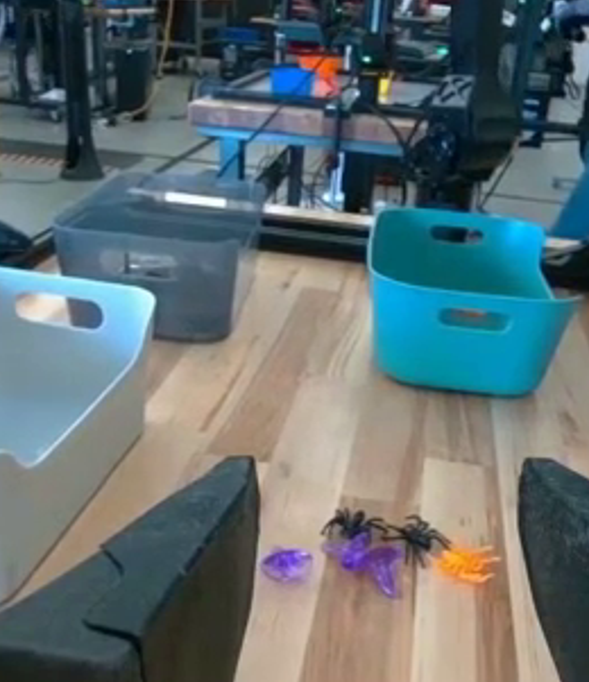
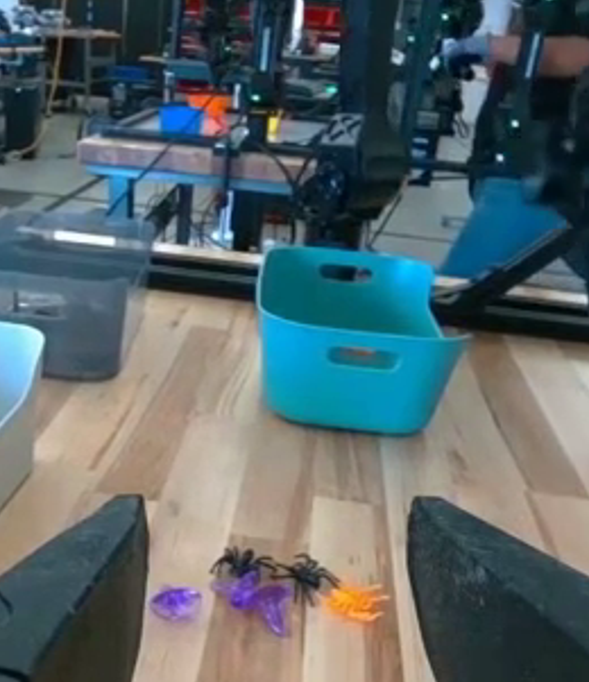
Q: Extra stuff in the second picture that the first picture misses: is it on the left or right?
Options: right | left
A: right
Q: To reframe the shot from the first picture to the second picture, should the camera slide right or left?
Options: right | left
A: right
